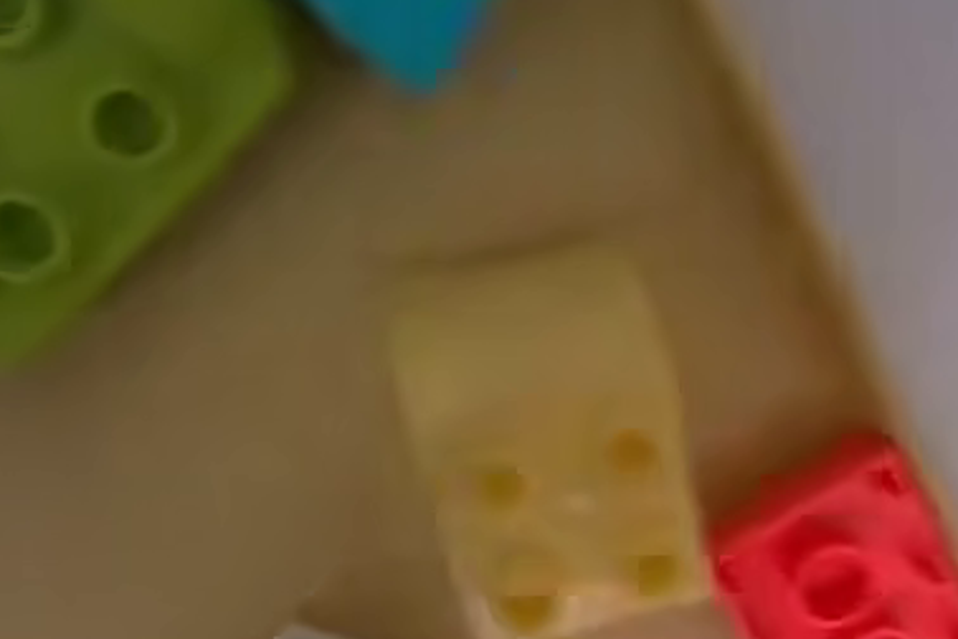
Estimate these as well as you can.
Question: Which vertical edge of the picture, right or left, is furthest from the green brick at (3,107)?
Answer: right

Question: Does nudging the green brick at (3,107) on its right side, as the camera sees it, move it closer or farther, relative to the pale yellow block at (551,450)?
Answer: farther

